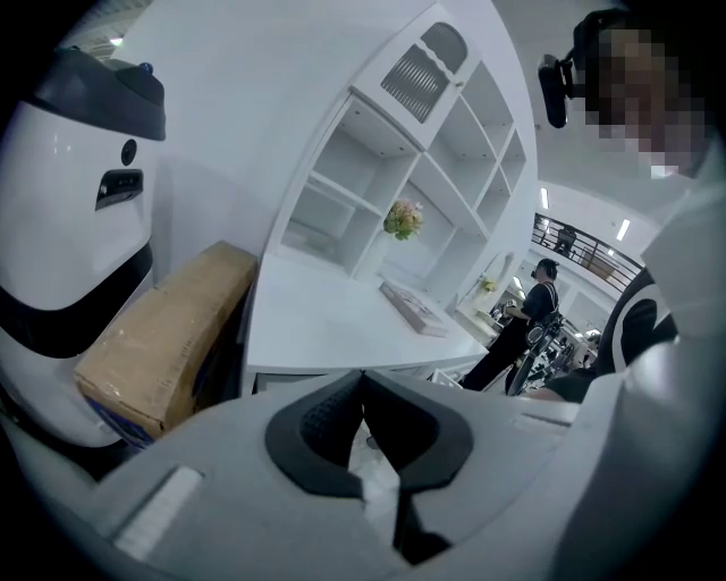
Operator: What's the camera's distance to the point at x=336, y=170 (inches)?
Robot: 24.1 inches.
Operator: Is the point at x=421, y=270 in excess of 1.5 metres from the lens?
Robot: Nope.
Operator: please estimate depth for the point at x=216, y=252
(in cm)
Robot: 45.9 centimetres.
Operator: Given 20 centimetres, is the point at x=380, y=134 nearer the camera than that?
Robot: Nope.
